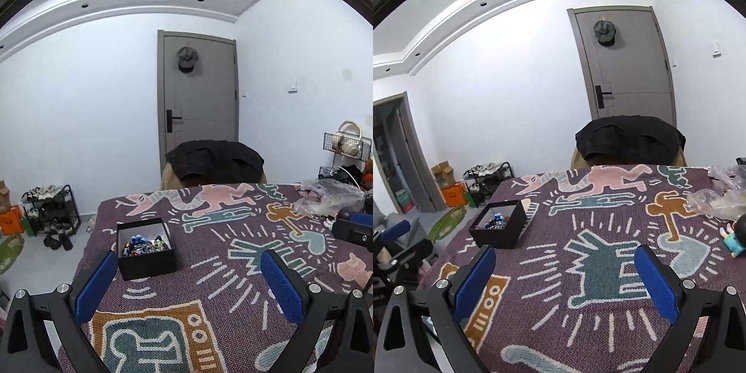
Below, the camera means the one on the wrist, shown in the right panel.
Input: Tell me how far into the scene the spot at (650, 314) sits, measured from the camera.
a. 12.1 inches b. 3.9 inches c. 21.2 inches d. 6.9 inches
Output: d.
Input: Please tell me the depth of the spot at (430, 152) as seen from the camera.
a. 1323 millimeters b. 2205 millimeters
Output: b.
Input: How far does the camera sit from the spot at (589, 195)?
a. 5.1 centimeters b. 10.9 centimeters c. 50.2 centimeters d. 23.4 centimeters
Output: c.
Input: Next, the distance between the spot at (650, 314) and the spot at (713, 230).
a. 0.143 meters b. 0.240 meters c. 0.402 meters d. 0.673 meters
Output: b.
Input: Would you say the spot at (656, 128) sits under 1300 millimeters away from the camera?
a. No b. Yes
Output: b.
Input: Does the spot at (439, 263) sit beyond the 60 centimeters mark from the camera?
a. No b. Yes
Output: a.
